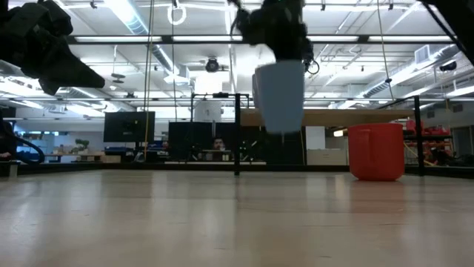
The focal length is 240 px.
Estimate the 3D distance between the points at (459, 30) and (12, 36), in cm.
64.3
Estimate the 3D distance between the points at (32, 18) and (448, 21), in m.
0.62
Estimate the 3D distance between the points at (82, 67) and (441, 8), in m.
0.59
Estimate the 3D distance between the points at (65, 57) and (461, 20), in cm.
62.4
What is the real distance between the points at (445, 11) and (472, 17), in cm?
4.2
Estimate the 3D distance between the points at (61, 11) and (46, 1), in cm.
2.2
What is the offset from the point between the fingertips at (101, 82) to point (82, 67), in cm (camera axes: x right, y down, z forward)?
-1.6, -1.8, -2.4
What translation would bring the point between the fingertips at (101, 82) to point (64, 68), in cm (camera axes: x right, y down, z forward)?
-3.3, -1.2, -4.1
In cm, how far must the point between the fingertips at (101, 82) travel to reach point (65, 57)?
5.8
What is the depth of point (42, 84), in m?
0.40
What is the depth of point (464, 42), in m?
0.40
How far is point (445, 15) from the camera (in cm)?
40.9
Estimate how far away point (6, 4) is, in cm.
37.7
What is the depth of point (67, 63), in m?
0.36
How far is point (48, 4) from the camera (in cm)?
36.4
